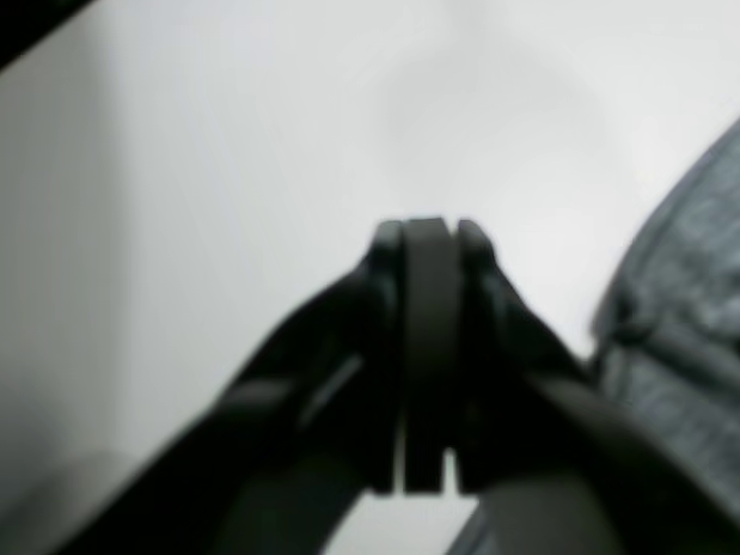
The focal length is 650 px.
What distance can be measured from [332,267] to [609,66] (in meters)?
0.152

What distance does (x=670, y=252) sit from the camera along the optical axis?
10.04 inches

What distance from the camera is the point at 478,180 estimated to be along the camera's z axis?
248 mm

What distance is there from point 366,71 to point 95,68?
94 mm

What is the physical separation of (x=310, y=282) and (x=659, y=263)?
0.139 metres

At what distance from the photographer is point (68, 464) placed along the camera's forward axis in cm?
19.6

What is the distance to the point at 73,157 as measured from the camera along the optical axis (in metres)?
0.220

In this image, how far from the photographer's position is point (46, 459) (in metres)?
0.195

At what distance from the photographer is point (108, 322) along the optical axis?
0.209 metres

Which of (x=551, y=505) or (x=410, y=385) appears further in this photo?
(x=410, y=385)

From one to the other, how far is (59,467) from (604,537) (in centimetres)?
17.9

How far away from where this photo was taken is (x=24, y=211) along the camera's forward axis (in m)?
0.212

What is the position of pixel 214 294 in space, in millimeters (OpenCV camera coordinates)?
(-50, 6, 217)

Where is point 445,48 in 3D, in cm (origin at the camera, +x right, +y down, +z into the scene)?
(3.0, -9.0, 25.9)

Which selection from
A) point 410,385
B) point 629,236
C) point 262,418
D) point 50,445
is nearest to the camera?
point 262,418

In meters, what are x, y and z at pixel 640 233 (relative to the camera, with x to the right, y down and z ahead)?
(0.109, -0.018, 0.256)

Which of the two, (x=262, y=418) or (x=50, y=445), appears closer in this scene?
(x=262, y=418)

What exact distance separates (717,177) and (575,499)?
0.818 ft

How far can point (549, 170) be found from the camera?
0.838 feet

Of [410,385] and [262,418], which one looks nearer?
[262,418]

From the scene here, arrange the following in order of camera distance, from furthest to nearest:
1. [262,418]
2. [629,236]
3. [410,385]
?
[629,236]
[410,385]
[262,418]

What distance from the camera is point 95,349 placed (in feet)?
0.675

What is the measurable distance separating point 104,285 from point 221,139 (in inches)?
2.48
